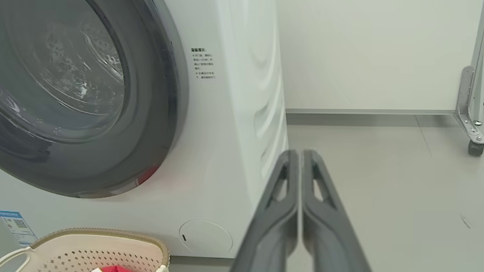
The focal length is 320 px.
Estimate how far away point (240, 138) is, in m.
0.537
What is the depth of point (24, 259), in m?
0.591
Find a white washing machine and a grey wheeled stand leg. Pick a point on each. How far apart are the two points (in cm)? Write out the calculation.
White washing machine: pixel (78, 47), depth ≈ 51.1 cm
Grey wheeled stand leg: pixel (467, 80), depth ≈ 103.5 cm
Offset across the image ≈ 93.0 cm
Depth offset = 103.5 − 51.1 = 52.4 cm
Straight-line distance = √(offset across the image² + depth offset²) = √(93.0² + 52.4²) = 106.7 cm
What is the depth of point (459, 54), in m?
0.989
